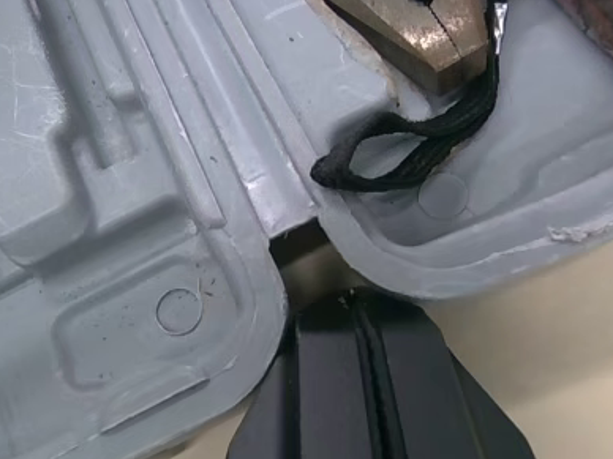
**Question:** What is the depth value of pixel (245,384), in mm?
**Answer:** Roughly 79 mm from the viewpoint.

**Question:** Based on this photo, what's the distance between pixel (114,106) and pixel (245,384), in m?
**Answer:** I get 0.058 m.

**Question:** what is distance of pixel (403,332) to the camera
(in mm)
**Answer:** The camera is 82 mm from pixel (403,332).

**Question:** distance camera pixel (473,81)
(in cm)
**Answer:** Around 10.1 cm.

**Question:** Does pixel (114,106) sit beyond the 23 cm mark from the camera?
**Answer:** no

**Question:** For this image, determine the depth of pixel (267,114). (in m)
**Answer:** 0.095 m, roughly.

